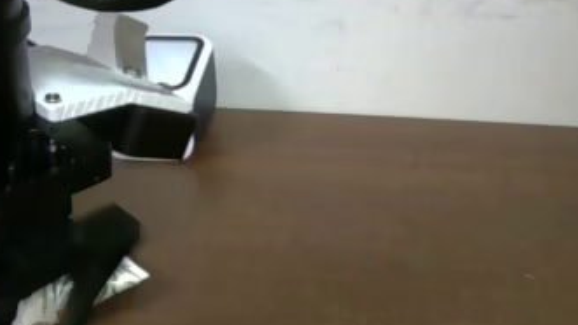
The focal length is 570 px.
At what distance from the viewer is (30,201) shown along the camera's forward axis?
0.186 metres

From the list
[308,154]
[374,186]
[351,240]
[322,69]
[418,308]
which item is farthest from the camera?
[322,69]

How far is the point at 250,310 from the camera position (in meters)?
0.359

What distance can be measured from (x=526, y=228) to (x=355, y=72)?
261 millimetres

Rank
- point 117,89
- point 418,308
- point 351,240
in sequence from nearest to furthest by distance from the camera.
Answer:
point 117,89 < point 418,308 < point 351,240

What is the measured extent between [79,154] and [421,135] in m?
0.432

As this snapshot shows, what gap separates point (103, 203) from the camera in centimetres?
48.1

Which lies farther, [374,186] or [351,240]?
[374,186]

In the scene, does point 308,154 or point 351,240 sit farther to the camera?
point 308,154

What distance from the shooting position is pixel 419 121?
607 millimetres

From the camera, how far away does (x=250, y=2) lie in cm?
59.8

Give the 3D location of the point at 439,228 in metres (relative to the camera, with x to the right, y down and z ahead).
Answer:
(0.116, 0.051, 0.428)

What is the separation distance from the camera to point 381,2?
56.9 cm

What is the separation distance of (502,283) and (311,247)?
136 millimetres

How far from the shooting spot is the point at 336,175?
0.508 meters

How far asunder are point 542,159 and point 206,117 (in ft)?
1.099

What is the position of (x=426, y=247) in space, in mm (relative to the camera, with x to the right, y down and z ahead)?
(102, 62, 408)

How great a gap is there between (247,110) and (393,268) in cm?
31.3

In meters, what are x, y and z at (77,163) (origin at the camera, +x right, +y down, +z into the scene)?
(-0.070, 0.000, 0.196)

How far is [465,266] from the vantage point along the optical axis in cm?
38.5

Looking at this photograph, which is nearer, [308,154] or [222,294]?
[222,294]

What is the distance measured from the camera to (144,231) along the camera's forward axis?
44.4 centimetres

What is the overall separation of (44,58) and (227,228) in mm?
232
